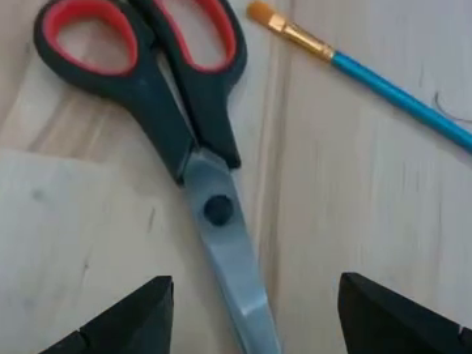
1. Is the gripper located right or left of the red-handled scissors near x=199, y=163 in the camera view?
right
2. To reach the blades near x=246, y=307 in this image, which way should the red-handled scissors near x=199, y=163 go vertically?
down
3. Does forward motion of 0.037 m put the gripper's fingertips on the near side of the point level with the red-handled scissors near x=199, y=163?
yes
